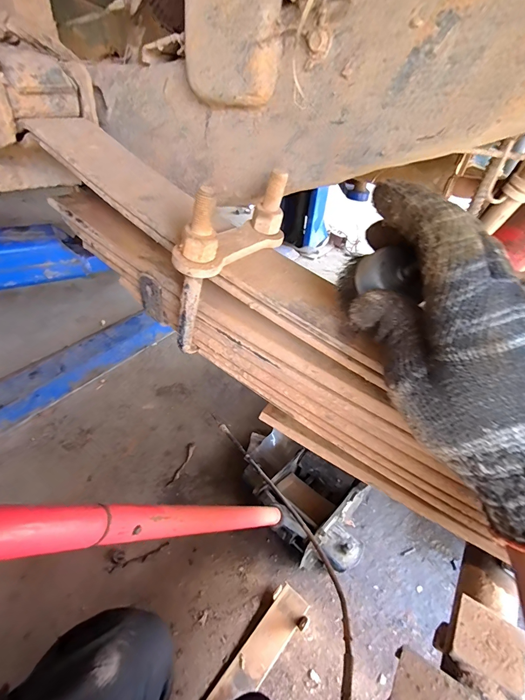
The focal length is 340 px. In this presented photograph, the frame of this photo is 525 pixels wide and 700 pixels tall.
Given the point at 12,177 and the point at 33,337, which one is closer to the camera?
the point at 12,177

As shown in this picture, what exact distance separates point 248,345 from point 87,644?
497 millimetres

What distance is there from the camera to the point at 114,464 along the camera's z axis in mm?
974

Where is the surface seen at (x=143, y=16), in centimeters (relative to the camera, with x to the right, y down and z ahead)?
(-13.5, -37.9, 38.5)

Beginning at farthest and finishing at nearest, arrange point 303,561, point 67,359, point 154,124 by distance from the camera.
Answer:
point 67,359 > point 303,561 > point 154,124

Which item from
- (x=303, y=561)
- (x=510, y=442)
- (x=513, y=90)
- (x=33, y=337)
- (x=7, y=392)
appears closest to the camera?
(x=510, y=442)

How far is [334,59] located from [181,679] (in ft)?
3.07

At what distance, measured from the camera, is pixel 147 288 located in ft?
0.98

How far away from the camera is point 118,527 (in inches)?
11.97

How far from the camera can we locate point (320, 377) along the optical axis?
0.806ft

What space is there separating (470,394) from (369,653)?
834mm

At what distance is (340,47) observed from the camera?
0.23 m

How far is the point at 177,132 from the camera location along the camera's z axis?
1.092ft

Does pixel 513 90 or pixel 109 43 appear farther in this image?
pixel 109 43

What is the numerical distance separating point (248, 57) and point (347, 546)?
0.87 metres

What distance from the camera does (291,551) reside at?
2.776 ft

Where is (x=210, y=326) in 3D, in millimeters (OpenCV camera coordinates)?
(-44, -20, 287)

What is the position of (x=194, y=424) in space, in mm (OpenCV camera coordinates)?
(-224, 245, 1120)

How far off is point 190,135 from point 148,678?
2.154 ft

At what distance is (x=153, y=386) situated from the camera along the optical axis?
123.9 cm

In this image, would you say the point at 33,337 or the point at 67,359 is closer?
the point at 67,359

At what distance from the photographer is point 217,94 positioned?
27.4 centimetres

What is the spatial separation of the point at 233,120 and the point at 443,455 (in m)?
0.30
